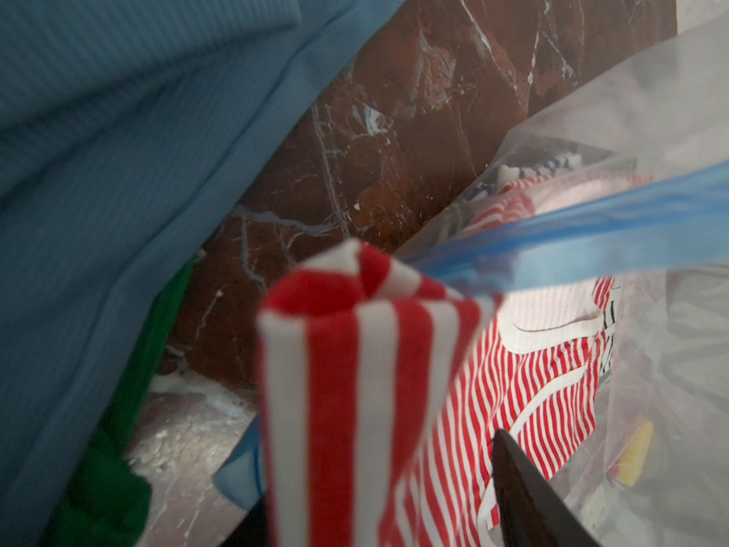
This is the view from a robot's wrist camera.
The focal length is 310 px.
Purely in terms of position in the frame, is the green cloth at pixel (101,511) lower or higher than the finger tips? In the frame, the green cloth at pixel (101,511) appears lower than the finger tips.
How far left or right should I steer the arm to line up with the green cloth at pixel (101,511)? 0.074 metres to the left to line up with the green cloth at pixel (101,511).
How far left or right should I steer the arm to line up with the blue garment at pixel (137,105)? 0.056 metres to the left to line up with the blue garment at pixel (137,105).
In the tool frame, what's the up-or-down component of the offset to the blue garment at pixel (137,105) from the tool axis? Should be 0.088 metres up.
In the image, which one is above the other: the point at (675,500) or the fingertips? In the image, the fingertips are above the point at (675,500).
